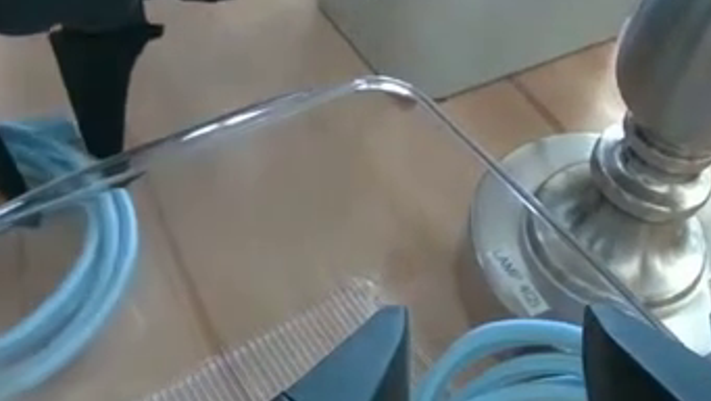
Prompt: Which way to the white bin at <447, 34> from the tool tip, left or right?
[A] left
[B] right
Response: A

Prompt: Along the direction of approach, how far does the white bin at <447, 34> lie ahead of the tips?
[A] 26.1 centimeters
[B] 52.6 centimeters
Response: A

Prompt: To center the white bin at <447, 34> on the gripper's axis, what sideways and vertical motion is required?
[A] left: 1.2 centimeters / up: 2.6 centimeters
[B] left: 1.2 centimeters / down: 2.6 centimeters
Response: A

